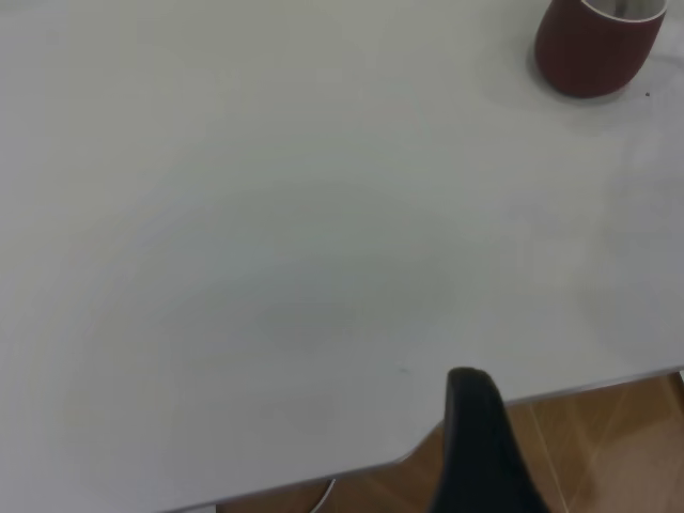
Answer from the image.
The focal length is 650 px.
Operator: Estimate the camera's range to point <279, 244>. Answer in inches.
Robot: 20.9in
Operator: Please compute the straight-line distance between point <75, 290> and point <164, 333>. Answer in inches.
Robot: 3.2in
Operator: Tell me the distance between point <170, 444> and point <279, 244>. Answer in inches.
Robot: 6.8in
Operator: Relative to the camera, is point <170, 444> nearer than point <661, 397>? Reply YES or NO.
Robot: YES
Operator: how far away is point <96, 198> from the camera in this shot
Answer in inches.
Robot: 21.6in
